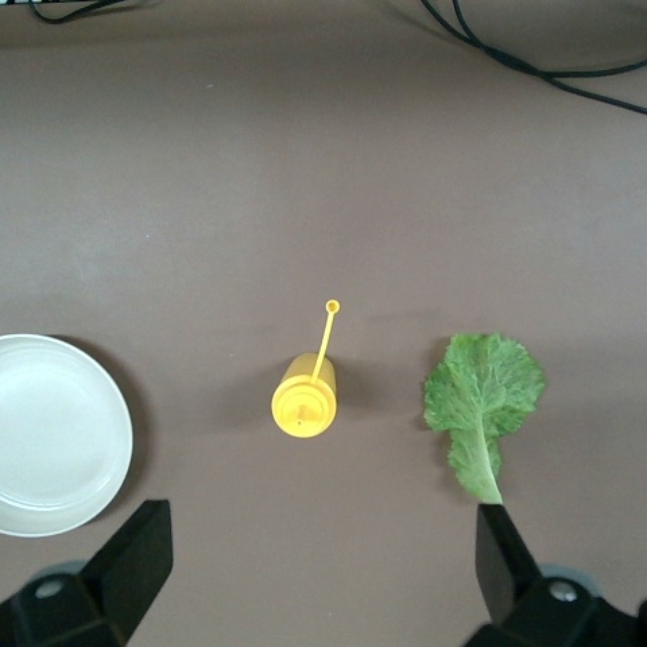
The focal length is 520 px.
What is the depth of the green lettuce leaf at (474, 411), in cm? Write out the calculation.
Actual size ≈ 14.0 cm
Edge pixels: (453, 468), (502, 337)
Size in the image = √((502 − 453)² + (468 − 337)²) = 140 px
Depth = focal length × actual size ÷ size in the image = 520 × 14.0 ÷ 140 = 52.0 cm
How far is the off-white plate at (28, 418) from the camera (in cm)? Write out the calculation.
Actual size ≈ 19.7 cm
Edge pixels: (30, 334), (30, 535)
Size in the image = 535 − 334 = 201 px
Depth = focal length × actual size ÷ size in the image = 520 × 19.7 ÷ 201 = 51.0 cm
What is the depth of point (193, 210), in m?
0.509
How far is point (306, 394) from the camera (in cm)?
37.5
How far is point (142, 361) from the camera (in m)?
0.518
